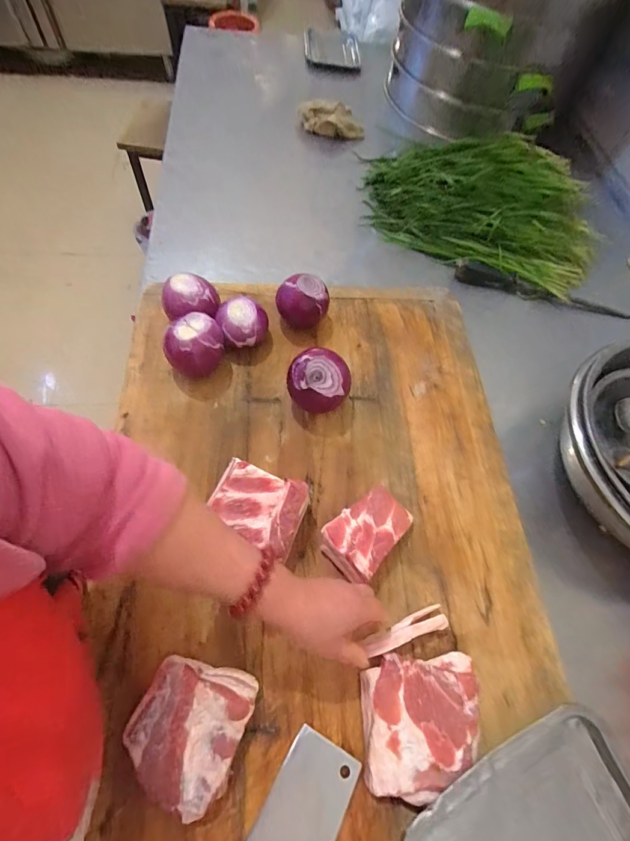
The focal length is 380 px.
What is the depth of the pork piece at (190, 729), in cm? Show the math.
Opposite edges: (237, 669), (181, 823)
Real span ~ 16.7 cm
Span in the image = sqrt((237 - 181)**2 + (823 - 669)**2) = 164 px
Depth = focal length * real span / span in the image = 380 * 16.7 / 164 = 38.7 cm
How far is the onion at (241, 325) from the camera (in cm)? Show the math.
Opposite edges: (241, 295), (241, 349)
Real span ~ 8.7 cm
Span in the image = 349 - 295 = 54 px
Depth = focal length * real span / span in the image = 380 * 8.7 / 54 = 61.2 cm
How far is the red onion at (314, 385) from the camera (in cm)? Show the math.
Opposite edges: (317, 347), (317, 414)
Real span ~ 10.0 cm
Span in the image = 414 - 347 = 67 px
Depth = focal length * real span / span in the image = 380 * 10.0 / 67 = 56.7 cm
